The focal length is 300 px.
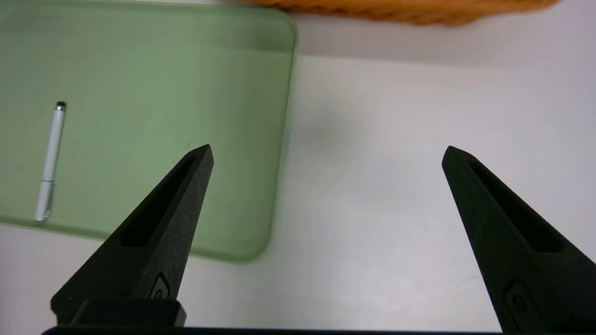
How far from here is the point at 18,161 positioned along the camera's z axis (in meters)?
0.354

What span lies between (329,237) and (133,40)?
315 millimetres

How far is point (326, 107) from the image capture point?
31.7 centimetres

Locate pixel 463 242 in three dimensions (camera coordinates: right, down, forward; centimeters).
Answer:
(15.8, 7.1, 29.1)

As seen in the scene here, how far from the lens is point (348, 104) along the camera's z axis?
1.031 feet

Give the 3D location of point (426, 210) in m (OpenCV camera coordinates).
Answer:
(0.124, 0.040, 0.297)

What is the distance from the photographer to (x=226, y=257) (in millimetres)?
315

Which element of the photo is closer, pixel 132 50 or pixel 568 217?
pixel 568 217

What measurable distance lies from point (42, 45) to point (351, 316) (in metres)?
0.471

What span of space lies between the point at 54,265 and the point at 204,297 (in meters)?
0.183

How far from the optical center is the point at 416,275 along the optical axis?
294 mm

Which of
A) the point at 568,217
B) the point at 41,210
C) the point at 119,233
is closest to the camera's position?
the point at 119,233

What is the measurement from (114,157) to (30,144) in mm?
111

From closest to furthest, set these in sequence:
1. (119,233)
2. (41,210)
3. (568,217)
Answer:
(119,233)
(568,217)
(41,210)

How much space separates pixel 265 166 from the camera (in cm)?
31.8

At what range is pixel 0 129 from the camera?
35.9 centimetres

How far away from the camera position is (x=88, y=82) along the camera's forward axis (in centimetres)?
35.0

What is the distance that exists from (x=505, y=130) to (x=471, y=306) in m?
0.174

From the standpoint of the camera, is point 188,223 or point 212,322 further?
point 212,322

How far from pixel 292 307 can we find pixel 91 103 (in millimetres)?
323

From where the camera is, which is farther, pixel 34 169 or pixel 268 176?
pixel 34 169

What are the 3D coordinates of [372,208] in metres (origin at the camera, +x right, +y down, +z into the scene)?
(0.072, 0.039, 0.303)

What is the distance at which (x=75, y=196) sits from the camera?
34.2 cm
